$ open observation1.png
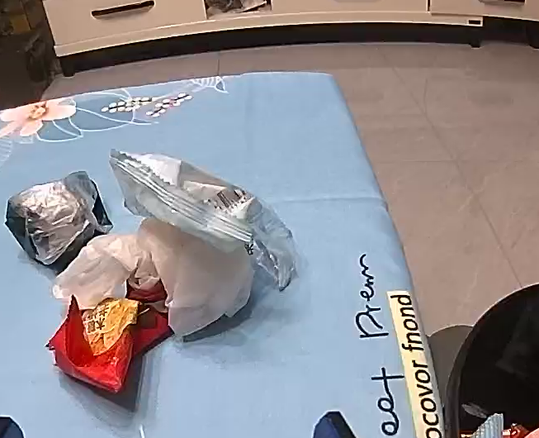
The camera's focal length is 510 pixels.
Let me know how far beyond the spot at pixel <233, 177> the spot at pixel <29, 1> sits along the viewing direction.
132.7 centimeters
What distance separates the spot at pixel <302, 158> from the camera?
42.9 centimeters
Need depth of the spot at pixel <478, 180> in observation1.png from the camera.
113.5 centimeters
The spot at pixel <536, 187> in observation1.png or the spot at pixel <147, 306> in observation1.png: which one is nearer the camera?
The spot at pixel <147, 306> in observation1.png
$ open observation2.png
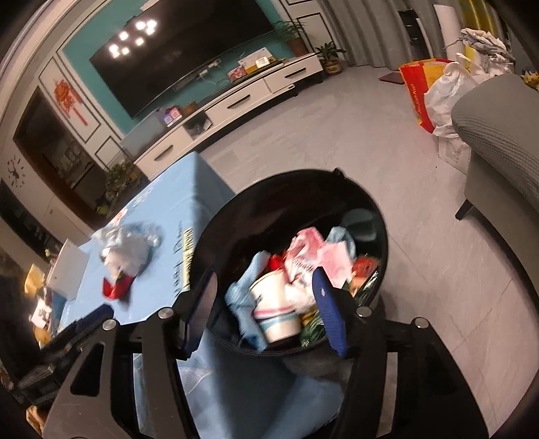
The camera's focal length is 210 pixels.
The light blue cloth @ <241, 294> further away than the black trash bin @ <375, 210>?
Yes
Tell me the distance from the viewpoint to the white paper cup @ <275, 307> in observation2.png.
23.6 centimeters
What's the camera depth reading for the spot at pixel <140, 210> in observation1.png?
23.9 centimeters
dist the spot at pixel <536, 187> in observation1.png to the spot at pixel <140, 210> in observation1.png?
113.1 centimeters
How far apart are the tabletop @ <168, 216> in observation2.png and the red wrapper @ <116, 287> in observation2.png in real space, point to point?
17.1 centimeters
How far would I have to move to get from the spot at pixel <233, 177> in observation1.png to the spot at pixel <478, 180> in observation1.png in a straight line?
89.6 centimeters
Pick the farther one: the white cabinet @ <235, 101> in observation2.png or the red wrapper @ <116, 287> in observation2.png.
The white cabinet
